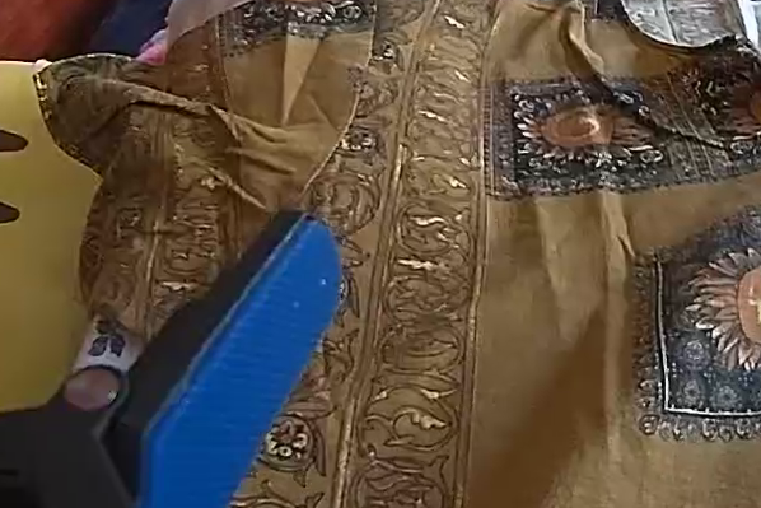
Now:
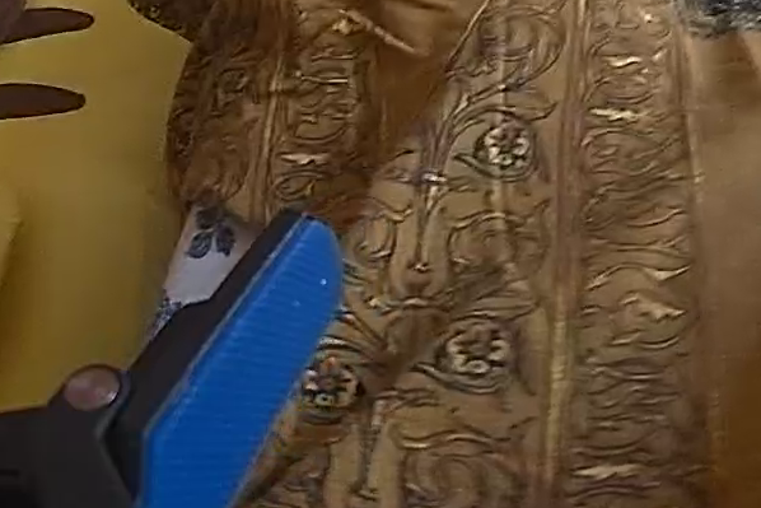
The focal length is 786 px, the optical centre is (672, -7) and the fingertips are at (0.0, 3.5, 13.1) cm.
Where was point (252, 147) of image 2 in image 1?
[138, 273]
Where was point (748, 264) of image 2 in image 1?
[503, 390]
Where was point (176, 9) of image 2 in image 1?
[90, 149]
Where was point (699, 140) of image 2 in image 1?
[481, 289]
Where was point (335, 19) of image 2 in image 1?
[204, 176]
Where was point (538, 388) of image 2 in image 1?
[329, 472]
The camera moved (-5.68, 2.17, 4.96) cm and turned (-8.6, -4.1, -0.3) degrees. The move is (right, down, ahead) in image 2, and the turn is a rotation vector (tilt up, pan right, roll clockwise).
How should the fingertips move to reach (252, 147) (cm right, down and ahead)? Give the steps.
Same point in image 1: (138, 273)
Lens distortion: too large to triangulate
Estimated depth ≈ 20.3 cm
Right of the camera ≈ -12.3 cm
Down from the camera ≈ 4.5 cm
Offset = (right, down, depth) - fingertips = (-12.3, 4.5, 20.3) - (0.0, 3.5, 13.1) = (-12.3, 1.0, 7.2) cm
Is that point where the fingertips would close? no
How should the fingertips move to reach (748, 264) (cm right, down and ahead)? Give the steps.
Same point in image 1: (503, 390)
Lens distortion: too large to triangulate
Estimated depth ≈ 19.0 cm
Right of the camera ≈ 1.9 cm
Down from the camera ≈ 6.8 cm
Offset = (right, down, depth) - fingertips = (1.9, 6.8, 19.0) - (0.0, 3.5, 13.1) = (1.9, 3.3, 5.9) cm
Is that point where the fingertips would close? no
